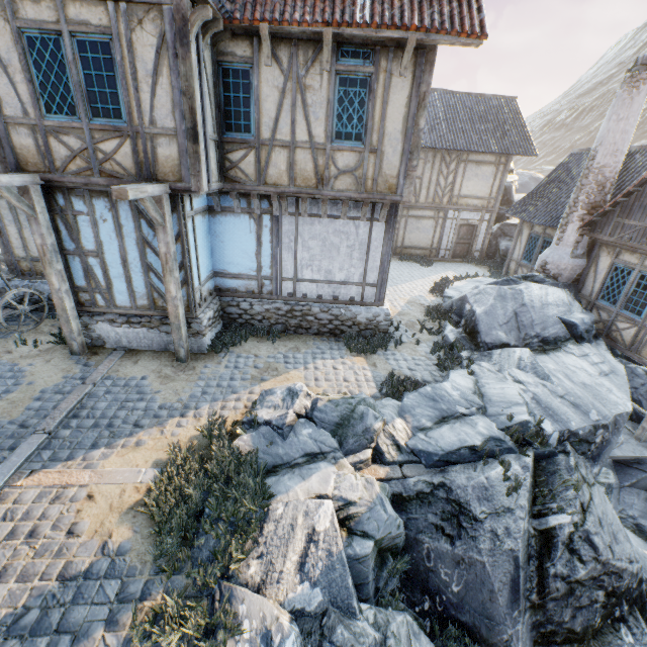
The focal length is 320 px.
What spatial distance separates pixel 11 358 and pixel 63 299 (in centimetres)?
212

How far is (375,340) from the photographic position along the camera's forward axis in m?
9.40

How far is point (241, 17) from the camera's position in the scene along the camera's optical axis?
19.8 ft

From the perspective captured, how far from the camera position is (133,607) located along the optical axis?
356 centimetres

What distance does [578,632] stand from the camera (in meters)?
5.71

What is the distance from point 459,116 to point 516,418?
56.8 ft

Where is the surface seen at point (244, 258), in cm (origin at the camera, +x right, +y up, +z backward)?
(-222, 182, -905)

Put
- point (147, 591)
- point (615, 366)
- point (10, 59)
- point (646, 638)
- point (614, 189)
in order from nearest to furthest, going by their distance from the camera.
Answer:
point (147, 591) < point (10, 59) < point (646, 638) < point (615, 366) < point (614, 189)

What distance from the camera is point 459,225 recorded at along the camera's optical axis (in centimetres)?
1870

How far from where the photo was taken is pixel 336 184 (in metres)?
7.65

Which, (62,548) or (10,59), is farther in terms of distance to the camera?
(10,59)

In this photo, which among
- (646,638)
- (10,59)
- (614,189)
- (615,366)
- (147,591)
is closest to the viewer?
(147,591)

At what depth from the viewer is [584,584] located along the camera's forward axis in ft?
18.5

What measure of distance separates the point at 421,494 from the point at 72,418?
6.55 metres

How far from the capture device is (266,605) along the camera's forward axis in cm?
360

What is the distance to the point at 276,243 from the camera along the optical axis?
881cm

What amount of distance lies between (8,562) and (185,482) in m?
2.08

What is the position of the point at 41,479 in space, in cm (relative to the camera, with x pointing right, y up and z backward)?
(-435, -241, -500)

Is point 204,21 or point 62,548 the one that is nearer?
point 62,548

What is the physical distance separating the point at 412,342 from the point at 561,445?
435 centimetres

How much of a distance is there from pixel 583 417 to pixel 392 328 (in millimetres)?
5315

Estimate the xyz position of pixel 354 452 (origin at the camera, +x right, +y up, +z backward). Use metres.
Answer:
(0.54, -2.25, -5.66)
